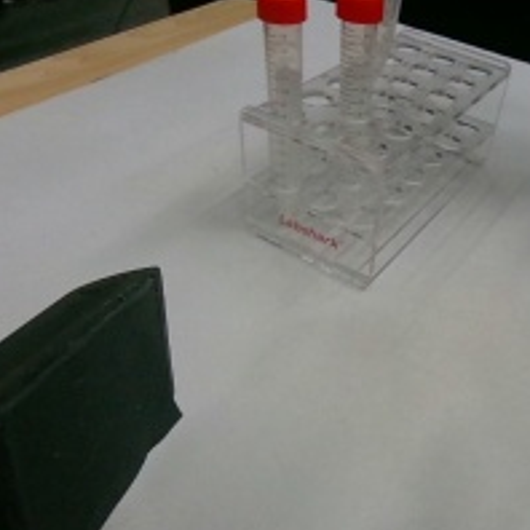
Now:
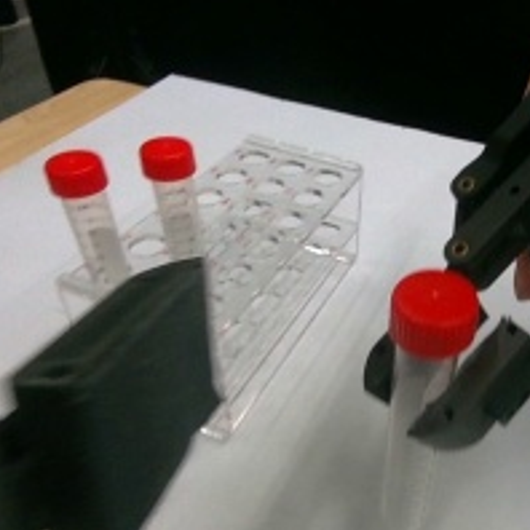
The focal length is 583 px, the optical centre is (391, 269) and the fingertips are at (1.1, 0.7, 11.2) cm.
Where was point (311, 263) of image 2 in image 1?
[444, 161]
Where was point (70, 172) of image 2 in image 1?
out of view
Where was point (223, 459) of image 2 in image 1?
[361, 303]
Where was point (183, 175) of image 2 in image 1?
[372, 19]
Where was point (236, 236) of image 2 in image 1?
[395, 105]
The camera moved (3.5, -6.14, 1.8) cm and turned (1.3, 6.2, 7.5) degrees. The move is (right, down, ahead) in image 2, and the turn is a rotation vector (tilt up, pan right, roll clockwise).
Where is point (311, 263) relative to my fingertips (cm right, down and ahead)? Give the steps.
In image 1: (444, 161)
Lens distortion: small
Corrected for the turn = (444, 161) rotated by (-1.3, -6.2, -7.5) degrees = (367, 173)
Shift in y = 173 - 263 = -90 px
Pixels from centre = 173 - 269 = -96 px
Depth = (focal length * move down - pixels from centre * move ahead) / shift = (583 * (-6.14) - (-96) * 1.8) / (-90) = (-3579.62 - (-172.8)) / (-90) = -3406.82 / (-90) = 37.9 cm
Right of the camera = (x - centre x) * depth / focal length = (311 - 391) * 37.9 / 583 = -5.2 cm
Down from the camera = (y - centre y) * depth / focal length = (263 - 269) * 37.9 / 583 = -0.4 cm
From the fingertips = (right, down, depth) - fingertips = (-5.2, -0.4, 37.9) - (1.1, 0.7, 11.2) = (-6.3, -1.1, 26.7) cm
If I closed now, would that point be between the fingertips? no
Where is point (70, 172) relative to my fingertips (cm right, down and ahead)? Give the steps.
In image 1: out of view, so can't triangulate
Depth by eye ~ 21.6 cm
Right of the camera = (x - centre x) * depth / focal length = (70 - 391) * 21.6 / 583 = -11.9 cm
Down from the camera = (y - centre y) * depth / focal length = (172 - 269) * 21.6 / 583 = -3.6 cm
From the fingertips = (right, down, depth) - fingertips = (-11.9, -3.6, 21.6) - (1.1, 0.7, 11.2) = (-13.0, -4.3, 10.4) cm
If I closed now, would that point be between the fingertips? no
